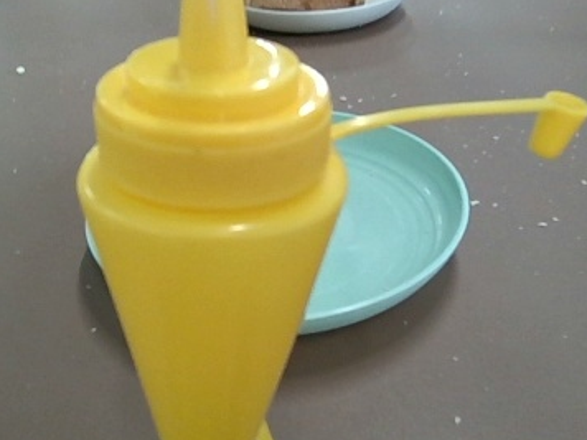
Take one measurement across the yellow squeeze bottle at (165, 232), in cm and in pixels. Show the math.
True span ≈ 3.6 cm
Edge pixels: (83, 209), (316, 275)
Span in the image = sqrt((316 - 83)^2 + (275 - 209)^2) = 242 px
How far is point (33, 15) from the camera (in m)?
0.71
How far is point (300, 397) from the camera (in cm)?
26.3
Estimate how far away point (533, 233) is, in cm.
34.2
